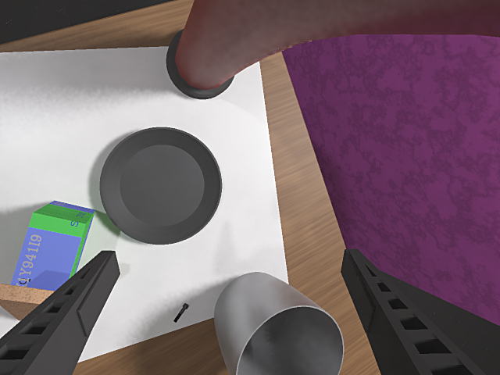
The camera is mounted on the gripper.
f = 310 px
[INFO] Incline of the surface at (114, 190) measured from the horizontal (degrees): 33
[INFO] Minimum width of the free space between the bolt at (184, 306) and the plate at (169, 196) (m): 0.094
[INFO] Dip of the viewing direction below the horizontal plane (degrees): 69
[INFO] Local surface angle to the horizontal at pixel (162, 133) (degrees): 35
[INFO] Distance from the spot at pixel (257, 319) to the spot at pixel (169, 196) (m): 0.191
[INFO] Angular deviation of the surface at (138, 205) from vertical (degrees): 90
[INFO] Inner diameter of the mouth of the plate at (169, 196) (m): 0.147
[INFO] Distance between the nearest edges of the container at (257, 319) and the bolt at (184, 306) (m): 0.039
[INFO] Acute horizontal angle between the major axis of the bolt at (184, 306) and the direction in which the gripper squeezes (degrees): 52
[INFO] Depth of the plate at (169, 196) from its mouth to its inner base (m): 0.013
